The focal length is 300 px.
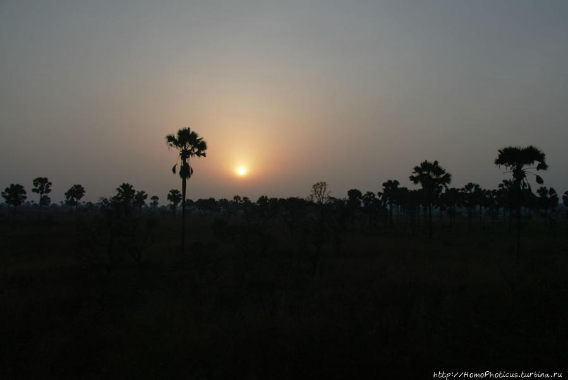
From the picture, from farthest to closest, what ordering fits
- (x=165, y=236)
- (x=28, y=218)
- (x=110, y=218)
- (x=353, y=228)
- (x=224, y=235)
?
(x=28, y=218)
(x=353, y=228)
(x=165, y=236)
(x=224, y=235)
(x=110, y=218)

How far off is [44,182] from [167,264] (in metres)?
69.4

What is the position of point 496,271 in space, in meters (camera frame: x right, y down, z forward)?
(13.52, 5.21, 18.84)

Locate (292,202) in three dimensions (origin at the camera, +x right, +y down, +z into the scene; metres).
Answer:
(1.25, 1.97, 44.97)

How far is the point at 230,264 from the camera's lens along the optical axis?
22.9 m

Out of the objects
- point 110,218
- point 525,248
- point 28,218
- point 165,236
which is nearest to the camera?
point 110,218

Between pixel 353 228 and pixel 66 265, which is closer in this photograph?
pixel 66 265

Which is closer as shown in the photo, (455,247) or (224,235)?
(224,235)

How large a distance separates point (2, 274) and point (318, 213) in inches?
1087

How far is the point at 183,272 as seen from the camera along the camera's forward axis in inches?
829

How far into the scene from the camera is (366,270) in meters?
20.7

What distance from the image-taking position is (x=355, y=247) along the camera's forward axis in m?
33.8

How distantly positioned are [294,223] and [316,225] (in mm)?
14963

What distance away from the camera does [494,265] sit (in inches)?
853

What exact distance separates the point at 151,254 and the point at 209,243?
824 cm

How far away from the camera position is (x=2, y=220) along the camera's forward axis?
63219 mm

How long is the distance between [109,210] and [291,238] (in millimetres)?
24033

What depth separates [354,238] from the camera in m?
44.1

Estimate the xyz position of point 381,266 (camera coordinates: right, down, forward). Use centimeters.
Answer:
(729, 571, 2217)

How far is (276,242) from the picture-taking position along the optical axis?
20.2 meters

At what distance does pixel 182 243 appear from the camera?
27031mm

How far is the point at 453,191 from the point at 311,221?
64882mm

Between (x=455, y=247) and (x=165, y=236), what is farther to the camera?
(x=165, y=236)
